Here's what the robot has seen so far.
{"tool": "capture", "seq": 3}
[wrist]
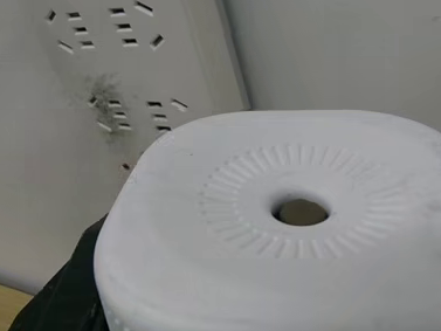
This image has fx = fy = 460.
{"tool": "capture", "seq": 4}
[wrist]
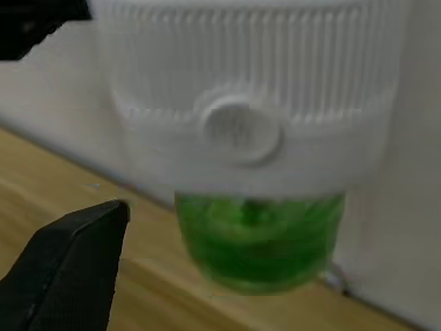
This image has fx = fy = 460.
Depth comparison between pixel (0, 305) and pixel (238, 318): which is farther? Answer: pixel (238, 318)
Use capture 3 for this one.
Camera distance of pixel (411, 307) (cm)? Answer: about 5.3cm
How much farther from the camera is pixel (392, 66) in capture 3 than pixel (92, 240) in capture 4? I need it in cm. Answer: 9.2cm
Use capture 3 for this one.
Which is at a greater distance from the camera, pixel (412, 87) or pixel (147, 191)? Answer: pixel (412, 87)
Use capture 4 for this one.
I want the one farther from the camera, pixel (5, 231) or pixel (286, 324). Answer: pixel (5, 231)
